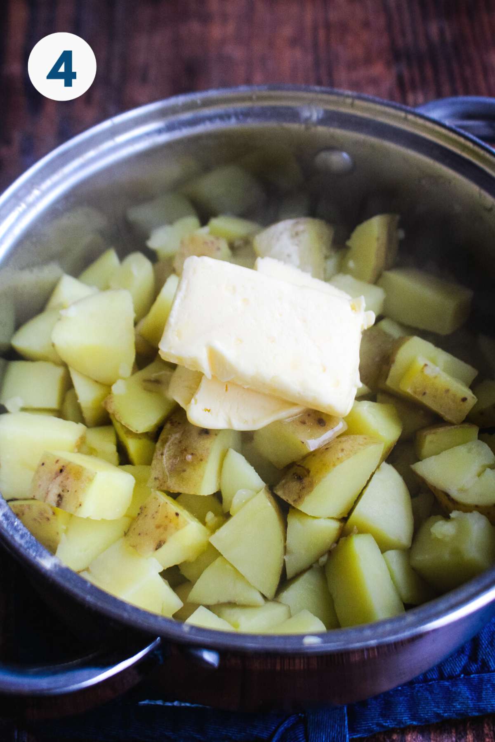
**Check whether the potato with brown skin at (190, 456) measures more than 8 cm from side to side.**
No.

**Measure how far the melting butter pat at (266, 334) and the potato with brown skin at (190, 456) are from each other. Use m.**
0.05 m.

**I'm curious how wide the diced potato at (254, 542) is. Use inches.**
1 in.

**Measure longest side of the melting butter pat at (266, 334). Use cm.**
7 cm.

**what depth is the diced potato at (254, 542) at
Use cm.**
35 cm.

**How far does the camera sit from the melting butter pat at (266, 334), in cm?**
35 cm.

